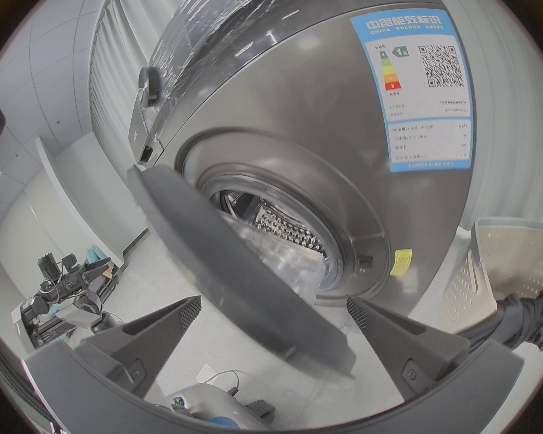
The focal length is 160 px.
- For this image, determine the depth of the surface at (216, 147).
- Around 0.179 meters.
- Tell me the distance between the camera and the surface at (334, 173).
- 0.126 meters from the camera.
- For this image, is the camera closer to the surface at (377, 138) or not, when compared with the surface at (261, 208)? (Y/N)
- Y
- What's the as-the-crow-flies distance from the surface at (139, 139) to the surface at (377, 138)?
- Best guess: 0.394 meters.
- Determine whether the surface at (130, 268) is positioned farther from the camera than the surface at (209, 127). (Y/N)
- Y
- how about the surface at (139, 139), is it farther than 0.1 meters from the camera
(Y/N)
- Y
- I'm wondering how far the surface at (209, 127) is from the surface at (261, 208).
- My estimate is 0.516 meters.
- How much is the distance from the surface at (130, 268) to the surface at (216, 147)?
- Best guess: 2.907 meters.
